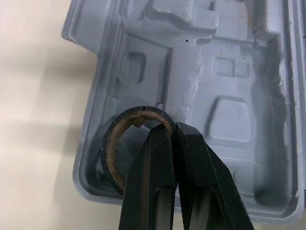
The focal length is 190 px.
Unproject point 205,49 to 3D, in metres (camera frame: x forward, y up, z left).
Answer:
(0.129, 0.044, -0.036)

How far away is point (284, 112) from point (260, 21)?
0.067m

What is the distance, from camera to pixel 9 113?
12.4 centimetres

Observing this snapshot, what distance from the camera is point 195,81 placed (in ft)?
0.384

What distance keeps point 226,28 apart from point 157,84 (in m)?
0.066

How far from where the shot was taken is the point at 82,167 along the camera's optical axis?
9.7 centimetres

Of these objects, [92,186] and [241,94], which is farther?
[241,94]

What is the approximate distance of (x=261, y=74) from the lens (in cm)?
12.5

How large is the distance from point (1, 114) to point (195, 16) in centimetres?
14.8

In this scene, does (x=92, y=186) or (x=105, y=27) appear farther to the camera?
(x=105, y=27)

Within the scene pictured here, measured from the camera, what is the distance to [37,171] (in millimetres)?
115

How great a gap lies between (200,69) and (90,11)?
3.09 inches

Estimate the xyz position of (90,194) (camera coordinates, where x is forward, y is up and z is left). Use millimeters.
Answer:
(90, -39, 31)

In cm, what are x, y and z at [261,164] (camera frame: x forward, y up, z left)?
(11.0, -3.0, -6.4)

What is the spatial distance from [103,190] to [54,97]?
7.3 cm

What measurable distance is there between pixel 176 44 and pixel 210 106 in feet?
0.158

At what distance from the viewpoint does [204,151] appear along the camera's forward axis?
6.8 cm

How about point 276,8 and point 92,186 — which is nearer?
point 92,186

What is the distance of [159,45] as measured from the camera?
0.420 ft

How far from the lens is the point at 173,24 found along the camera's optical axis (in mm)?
131

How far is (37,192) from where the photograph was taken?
11.2 cm
